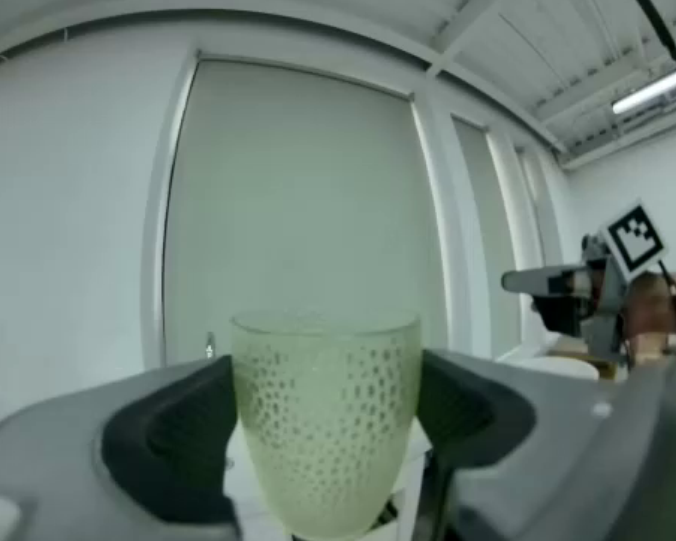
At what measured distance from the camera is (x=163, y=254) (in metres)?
0.81

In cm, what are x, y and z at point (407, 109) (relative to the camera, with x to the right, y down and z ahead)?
(56.1, -120.6, 145.5)

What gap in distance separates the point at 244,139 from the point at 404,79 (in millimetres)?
1273

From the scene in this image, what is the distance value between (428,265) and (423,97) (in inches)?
49.16

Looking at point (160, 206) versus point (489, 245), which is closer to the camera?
point (160, 206)

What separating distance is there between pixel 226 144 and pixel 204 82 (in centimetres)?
47.1

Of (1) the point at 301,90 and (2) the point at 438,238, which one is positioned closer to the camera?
(1) the point at 301,90

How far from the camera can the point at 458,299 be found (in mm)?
1369

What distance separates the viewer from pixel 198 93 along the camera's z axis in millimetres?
871

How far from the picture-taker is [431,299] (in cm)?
138.1

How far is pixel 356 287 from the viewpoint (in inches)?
45.98

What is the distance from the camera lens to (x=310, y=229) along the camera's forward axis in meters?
1.08

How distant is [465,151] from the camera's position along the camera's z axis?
165.7cm

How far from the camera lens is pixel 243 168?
0.96 metres

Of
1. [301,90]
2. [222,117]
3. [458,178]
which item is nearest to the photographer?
[222,117]

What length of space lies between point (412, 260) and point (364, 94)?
3.866 ft

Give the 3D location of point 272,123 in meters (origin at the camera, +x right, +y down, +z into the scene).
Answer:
(-0.340, -0.799, 1.036)
